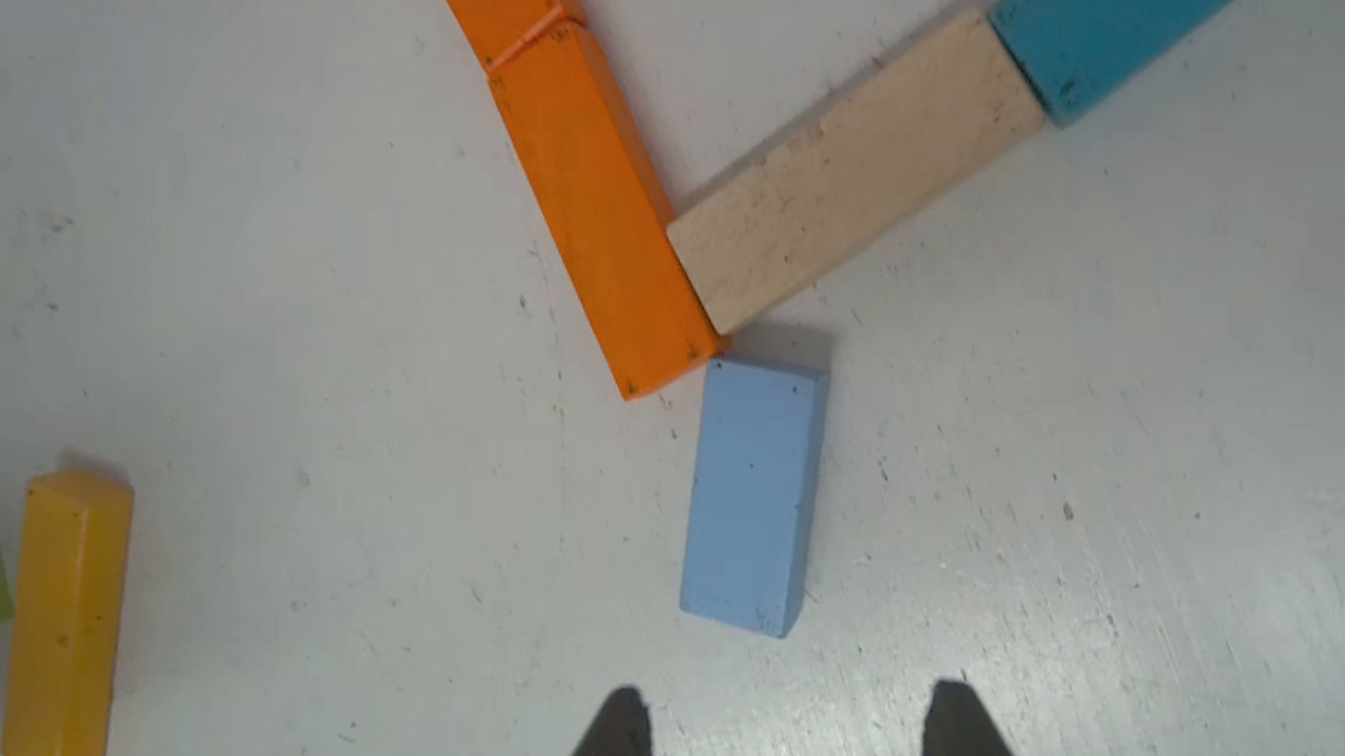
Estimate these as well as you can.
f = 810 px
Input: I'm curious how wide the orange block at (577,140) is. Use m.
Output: 0.030
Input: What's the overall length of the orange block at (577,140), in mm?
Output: 86
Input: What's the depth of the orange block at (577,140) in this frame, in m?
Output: 0.204
